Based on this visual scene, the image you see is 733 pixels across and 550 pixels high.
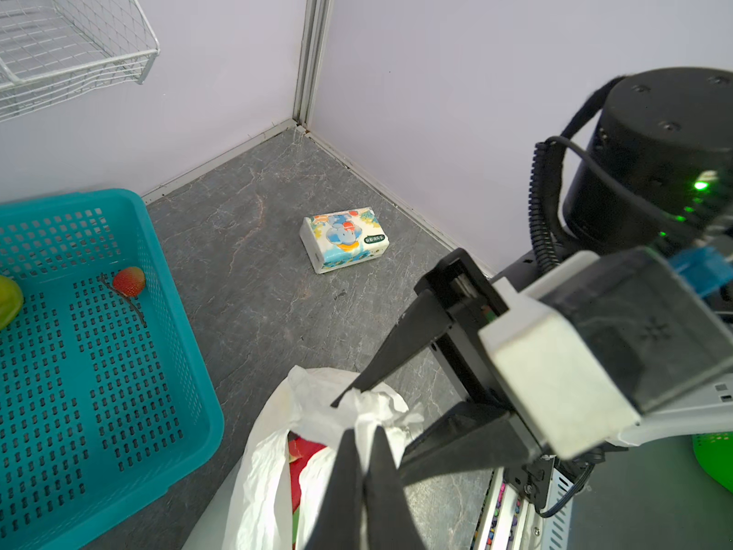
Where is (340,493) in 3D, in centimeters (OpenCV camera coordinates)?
(-0.6, 4.3, 6.5)

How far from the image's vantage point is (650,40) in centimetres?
43.2

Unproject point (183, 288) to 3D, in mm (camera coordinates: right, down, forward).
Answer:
(-285, 19, 474)

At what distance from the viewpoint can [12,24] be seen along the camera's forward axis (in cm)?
29.3

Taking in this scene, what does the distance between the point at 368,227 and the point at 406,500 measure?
527mm

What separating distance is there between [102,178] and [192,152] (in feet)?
0.518

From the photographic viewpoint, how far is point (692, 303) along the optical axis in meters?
0.073

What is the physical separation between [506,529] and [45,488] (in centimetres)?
58.4

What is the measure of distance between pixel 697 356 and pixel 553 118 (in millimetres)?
585

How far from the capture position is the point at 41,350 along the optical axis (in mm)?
380

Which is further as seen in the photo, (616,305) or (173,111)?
(173,111)

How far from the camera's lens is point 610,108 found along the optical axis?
0.136 metres

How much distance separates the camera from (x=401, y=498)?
0.065 meters

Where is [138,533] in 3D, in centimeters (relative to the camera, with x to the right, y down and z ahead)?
(-25.0, 26.4, 33.4)

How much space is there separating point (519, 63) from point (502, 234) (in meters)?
0.307

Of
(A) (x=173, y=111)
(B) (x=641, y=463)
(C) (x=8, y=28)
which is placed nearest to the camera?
(C) (x=8, y=28)

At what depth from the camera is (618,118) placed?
133mm

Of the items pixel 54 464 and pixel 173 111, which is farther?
pixel 173 111

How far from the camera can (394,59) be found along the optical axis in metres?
0.605

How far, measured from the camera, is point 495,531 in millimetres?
458

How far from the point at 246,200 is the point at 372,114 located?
0.331m

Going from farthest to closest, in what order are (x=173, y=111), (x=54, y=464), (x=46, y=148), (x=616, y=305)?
1. (x=173, y=111)
2. (x=46, y=148)
3. (x=54, y=464)
4. (x=616, y=305)

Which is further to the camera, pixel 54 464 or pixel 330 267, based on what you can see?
pixel 330 267
